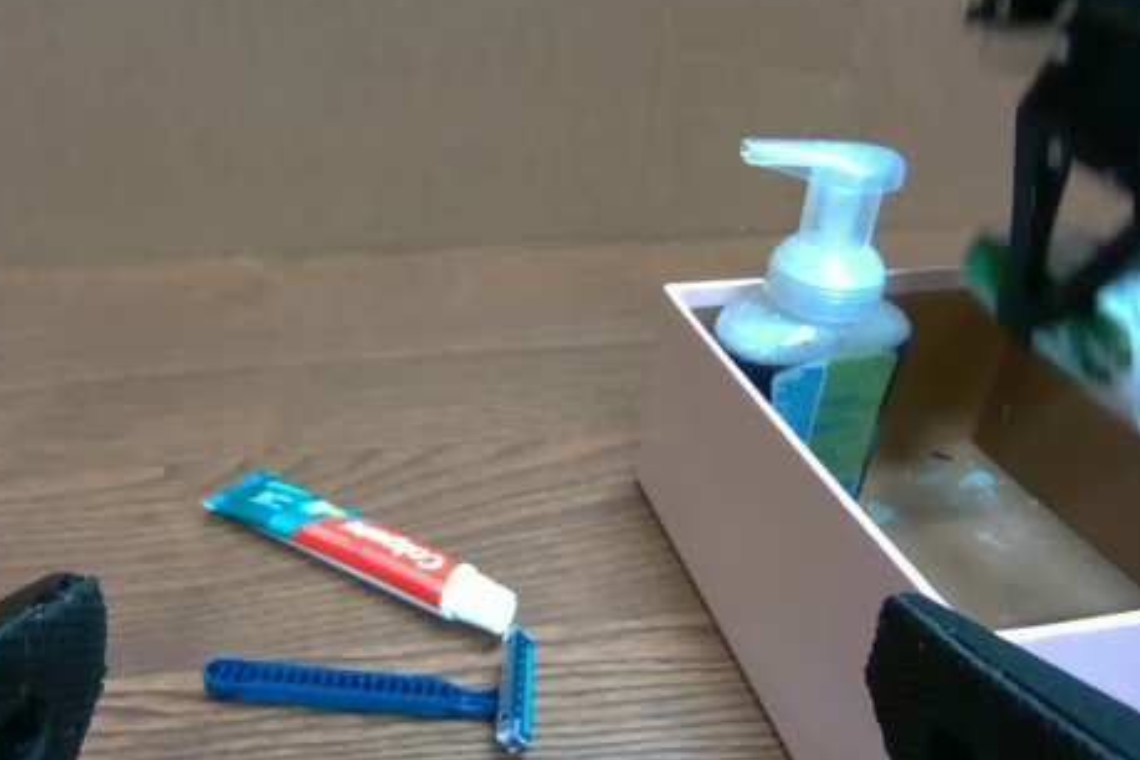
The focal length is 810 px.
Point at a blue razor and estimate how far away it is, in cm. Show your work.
Location: (242, 681)
Opposite edges: (204, 679), (532, 691)
Apparent size = √((532 − 204)² + (691 − 679)²) = 328 px
Physical size ≈ 11.2 cm
Distance from the camera = focal length × physical size / apparent size = 810 × 11.2 / 328 = 27.7 cm
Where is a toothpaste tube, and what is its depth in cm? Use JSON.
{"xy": [269, 505], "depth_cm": 34.7}
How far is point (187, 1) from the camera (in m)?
0.512
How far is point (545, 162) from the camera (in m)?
0.603
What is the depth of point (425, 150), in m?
0.585
